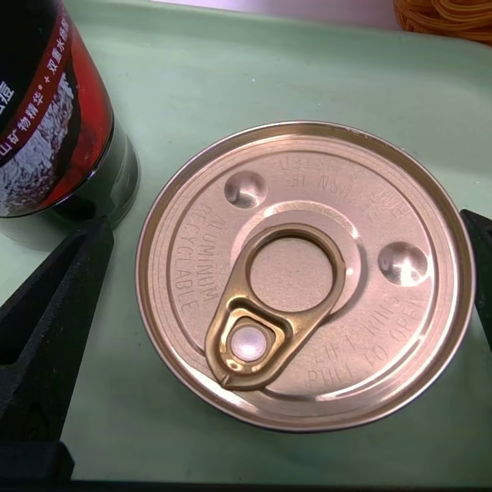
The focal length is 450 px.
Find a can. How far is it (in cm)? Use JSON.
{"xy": [307, 267], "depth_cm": 8.1}
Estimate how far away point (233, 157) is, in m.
0.090
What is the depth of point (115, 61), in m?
0.159
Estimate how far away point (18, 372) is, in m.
0.071
